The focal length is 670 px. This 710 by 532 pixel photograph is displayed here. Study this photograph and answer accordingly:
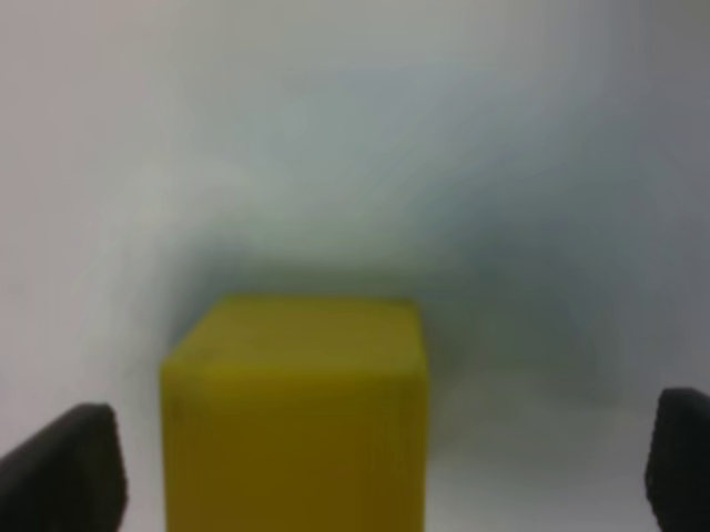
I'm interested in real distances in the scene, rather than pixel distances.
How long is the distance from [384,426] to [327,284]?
0.127 feet

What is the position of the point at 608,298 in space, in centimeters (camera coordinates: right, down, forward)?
(4.8, 0.6, 12.9)

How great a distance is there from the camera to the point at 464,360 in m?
0.13

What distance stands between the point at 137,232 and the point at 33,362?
0.03 meters

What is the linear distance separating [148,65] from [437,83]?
5.2 centimetres

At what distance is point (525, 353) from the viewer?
133 millimetres

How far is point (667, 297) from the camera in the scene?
12.9cm

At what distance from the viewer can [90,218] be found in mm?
126

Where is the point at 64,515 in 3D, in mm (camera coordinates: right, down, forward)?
(-41, 35, 96)

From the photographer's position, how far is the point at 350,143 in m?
0.12

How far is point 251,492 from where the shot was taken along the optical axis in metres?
0.10

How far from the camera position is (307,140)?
0.12 meters

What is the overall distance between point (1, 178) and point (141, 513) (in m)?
0.07

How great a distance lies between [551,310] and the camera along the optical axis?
131 mm

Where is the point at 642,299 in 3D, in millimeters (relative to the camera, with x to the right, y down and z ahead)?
(54, 6, 129)

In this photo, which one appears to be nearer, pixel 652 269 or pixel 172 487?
pixel 172 487

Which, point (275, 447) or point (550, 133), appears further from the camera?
point (550, 133)

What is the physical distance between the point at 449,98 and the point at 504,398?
59 millimetres

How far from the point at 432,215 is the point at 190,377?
0.178 ft

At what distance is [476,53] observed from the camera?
12.1 cm
